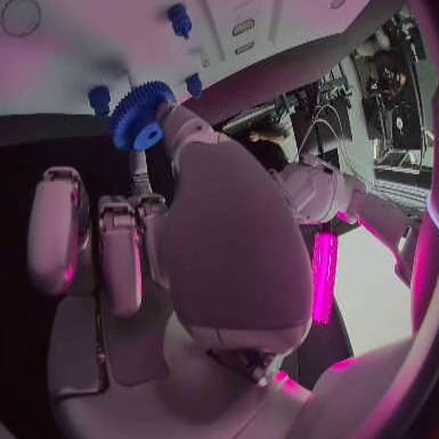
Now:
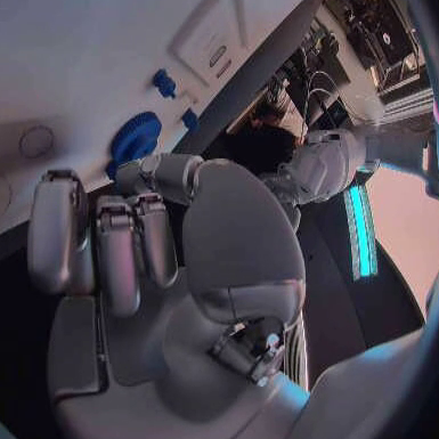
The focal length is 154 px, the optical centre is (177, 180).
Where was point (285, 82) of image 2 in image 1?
[292, 109]
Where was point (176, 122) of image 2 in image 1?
[179, 81]
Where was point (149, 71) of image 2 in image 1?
[168, 0]
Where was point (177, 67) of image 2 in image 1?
[198, 13]
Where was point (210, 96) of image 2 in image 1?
[221, 73]
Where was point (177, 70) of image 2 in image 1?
[197, 16]
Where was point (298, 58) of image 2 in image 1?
[312, 92]
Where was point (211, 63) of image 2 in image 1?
[234, 31]
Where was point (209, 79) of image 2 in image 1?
[226, 49]
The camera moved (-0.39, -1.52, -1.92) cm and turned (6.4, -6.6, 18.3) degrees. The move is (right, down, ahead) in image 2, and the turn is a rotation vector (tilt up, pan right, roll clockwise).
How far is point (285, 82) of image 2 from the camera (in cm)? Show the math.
In image 1: (292, 109)
Lens distortion: too large to triangulate
Depth ≈ 101.3 cm
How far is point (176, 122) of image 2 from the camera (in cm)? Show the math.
In image 1: (179, 81)
Lens distortion: too large to triangulate
Depth ≈ 22.3 cm
